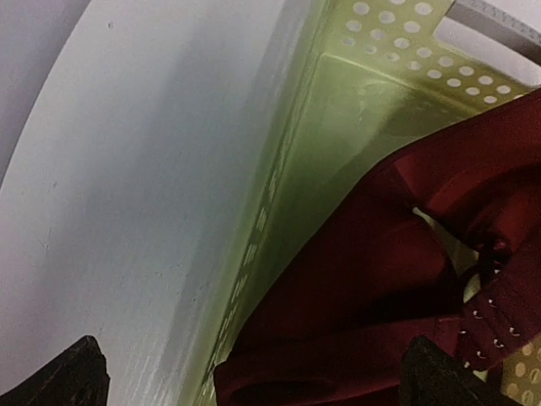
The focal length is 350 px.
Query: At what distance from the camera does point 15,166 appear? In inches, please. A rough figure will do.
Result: 8
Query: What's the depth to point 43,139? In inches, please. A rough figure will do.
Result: 8
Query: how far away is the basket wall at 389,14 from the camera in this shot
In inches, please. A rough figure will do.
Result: 6
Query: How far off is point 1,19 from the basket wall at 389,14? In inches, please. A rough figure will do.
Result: 9
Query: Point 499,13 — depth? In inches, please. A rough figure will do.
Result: 5
